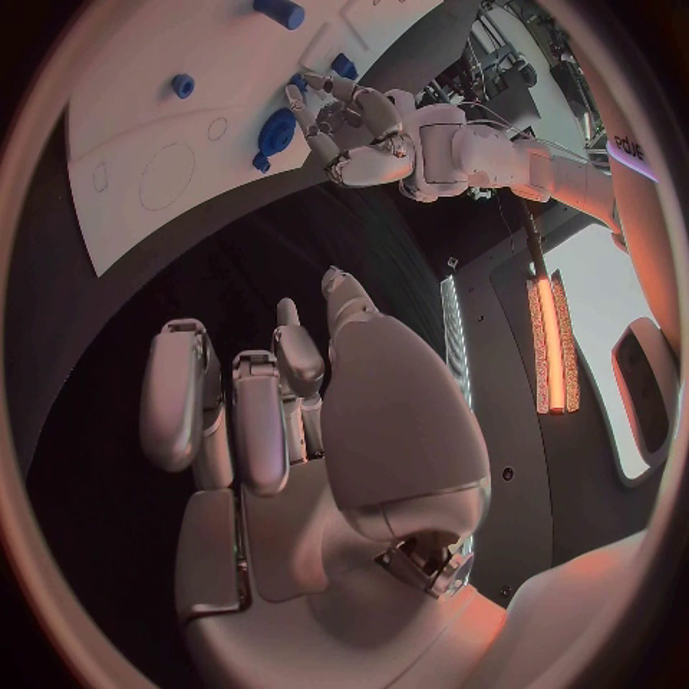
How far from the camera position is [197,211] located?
0.201 metres

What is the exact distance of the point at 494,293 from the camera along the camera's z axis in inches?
83.27

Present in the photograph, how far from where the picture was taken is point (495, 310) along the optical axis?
199.2cm

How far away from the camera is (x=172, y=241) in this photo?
19.2cm

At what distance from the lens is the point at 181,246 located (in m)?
0.214

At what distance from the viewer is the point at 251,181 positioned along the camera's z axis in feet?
0.858

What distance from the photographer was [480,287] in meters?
2.375

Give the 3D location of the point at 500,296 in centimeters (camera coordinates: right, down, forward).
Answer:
(213.4, -50.9, 202.1)

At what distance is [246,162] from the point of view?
207 millimetres

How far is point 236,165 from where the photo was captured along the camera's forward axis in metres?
0.195

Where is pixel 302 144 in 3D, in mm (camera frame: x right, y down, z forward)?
(-69, -298, 283)
